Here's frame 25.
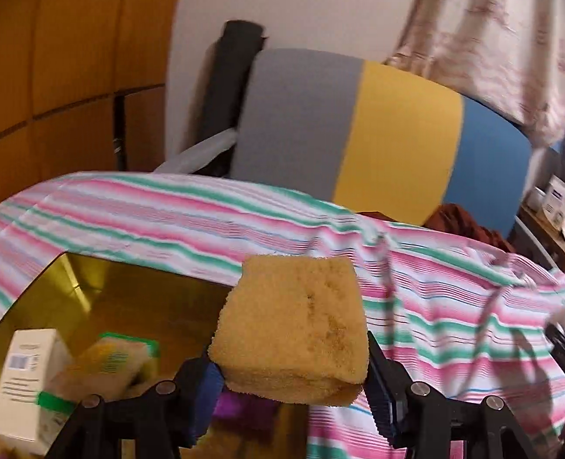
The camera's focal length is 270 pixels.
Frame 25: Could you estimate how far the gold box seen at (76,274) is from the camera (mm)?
The distance from the camera to the gold box seen at (76,274) is 233 mm.
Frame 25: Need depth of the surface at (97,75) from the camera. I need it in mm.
Relative to the camera, the surface at (97,75) sits at a depth of 656 mm.
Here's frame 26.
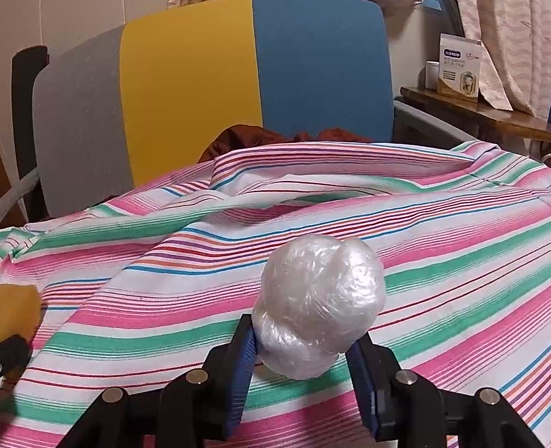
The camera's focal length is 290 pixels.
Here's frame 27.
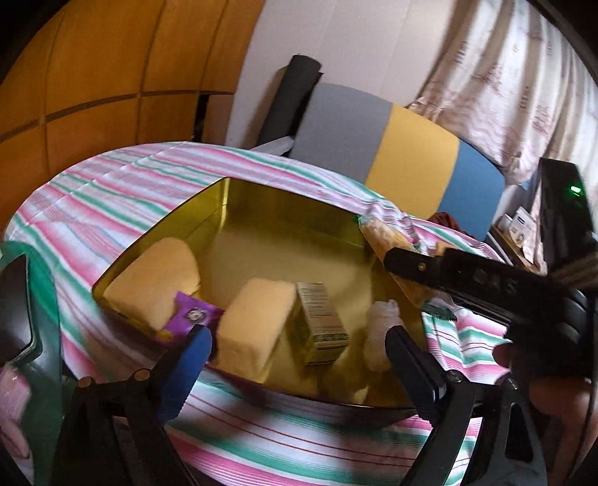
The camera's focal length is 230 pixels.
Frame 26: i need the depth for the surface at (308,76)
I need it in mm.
The camera sees the surface at (308,76) at a depth of 672 mm.
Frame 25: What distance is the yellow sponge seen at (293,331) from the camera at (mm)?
The yellow sponge seen at (293,331) appears at a camera distance of 98 mm.
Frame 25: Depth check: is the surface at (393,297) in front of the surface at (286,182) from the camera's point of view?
yes
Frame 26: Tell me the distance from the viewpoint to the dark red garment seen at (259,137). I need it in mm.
The distance between the lens and the dark red garment seen at (259,137) is 479 mm.
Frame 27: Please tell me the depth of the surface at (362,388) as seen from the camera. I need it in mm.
The camera depth at the surface at (362,388) is 180 mm.
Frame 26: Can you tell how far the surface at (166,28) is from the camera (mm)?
The range from the camera to the surface at (166,28) is 609 mm.
